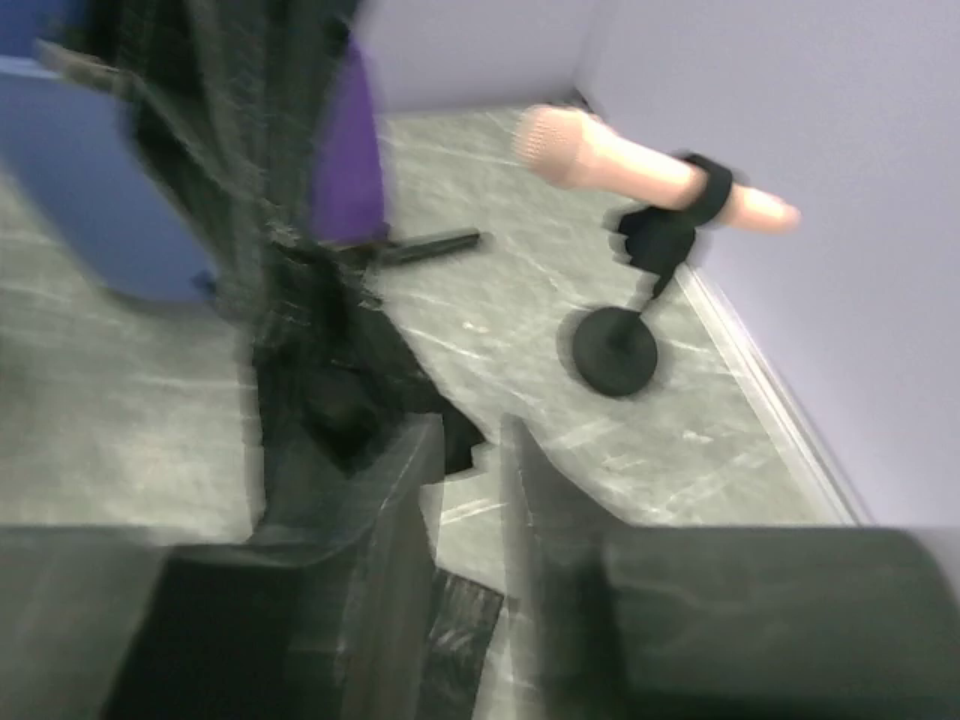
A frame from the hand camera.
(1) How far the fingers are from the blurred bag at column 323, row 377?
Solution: From the fingertips, the distance to the blurred bag at column 323, row 377 comes to 5 cm.
